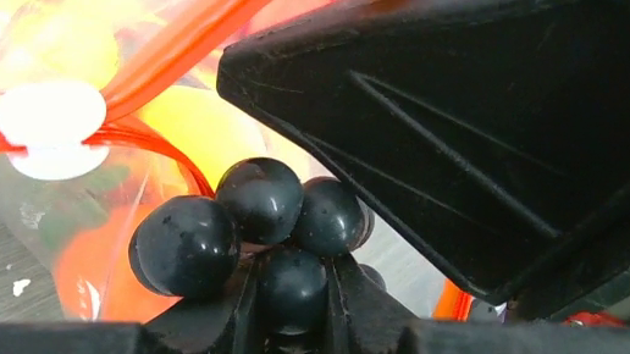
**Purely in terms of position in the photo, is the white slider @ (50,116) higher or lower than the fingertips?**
higher

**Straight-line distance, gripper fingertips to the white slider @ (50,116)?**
~78 millimeters

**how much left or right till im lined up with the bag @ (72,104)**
left: 44 millimeters

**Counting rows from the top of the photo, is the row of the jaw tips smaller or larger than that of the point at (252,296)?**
smaller

